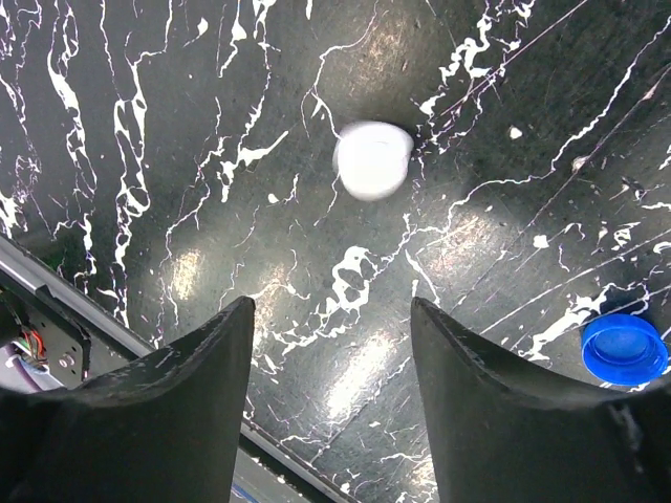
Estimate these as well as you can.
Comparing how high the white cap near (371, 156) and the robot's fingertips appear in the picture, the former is higher.
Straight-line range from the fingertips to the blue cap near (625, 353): 13.7 centimeters.
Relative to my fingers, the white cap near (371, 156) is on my right.
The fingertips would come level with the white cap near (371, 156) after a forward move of 7.5 centimeters.
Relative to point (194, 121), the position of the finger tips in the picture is lower.
